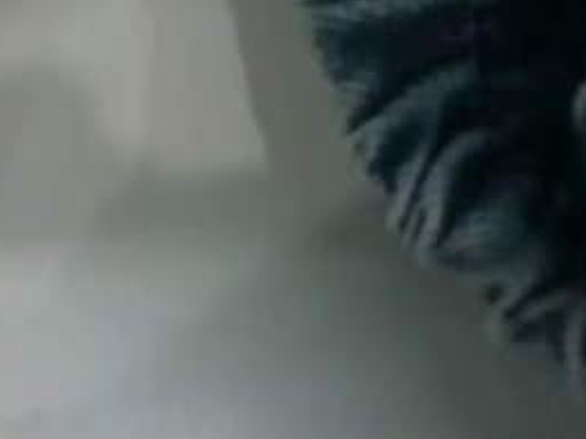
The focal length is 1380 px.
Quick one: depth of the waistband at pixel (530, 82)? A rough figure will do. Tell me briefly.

Close to 5 in.

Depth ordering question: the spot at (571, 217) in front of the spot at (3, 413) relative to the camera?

Yes.

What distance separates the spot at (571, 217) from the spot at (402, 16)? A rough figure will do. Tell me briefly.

Estimated: 1 in.

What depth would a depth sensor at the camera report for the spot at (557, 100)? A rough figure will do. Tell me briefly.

Maybe 5 in.

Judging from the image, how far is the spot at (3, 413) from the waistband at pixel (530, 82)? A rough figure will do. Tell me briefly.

Approximately 3 in.

